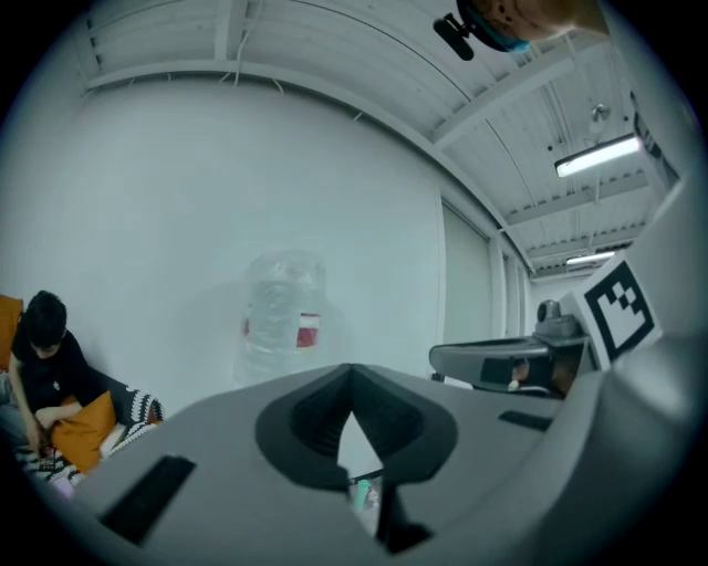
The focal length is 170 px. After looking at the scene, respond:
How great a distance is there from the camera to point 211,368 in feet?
1.708

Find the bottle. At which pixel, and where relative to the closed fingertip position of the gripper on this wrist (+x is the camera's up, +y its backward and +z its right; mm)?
[285,315], offset (-36, -323, -188)

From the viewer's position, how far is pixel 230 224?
625mm

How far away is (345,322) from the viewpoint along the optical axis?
80.7 cm

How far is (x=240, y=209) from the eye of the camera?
2.132 ft

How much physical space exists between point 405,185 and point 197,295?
4.824 feet

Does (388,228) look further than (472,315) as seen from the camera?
No

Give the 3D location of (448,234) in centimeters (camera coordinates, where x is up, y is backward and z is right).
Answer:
(51.6, -160.7, 103.5)

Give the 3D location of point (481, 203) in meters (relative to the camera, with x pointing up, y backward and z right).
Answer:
(1.064, -1.785, 1.743)

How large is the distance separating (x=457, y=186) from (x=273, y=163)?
197.3 centimetres

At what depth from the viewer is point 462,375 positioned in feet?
0.375

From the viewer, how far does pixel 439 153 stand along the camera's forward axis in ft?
4.018

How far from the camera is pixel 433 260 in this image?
1172mm

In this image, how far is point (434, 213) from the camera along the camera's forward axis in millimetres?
1277

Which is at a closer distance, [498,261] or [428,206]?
[428,206]

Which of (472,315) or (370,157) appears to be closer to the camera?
(370,157)

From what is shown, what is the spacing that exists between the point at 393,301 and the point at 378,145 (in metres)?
1.229

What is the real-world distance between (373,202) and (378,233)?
211mm
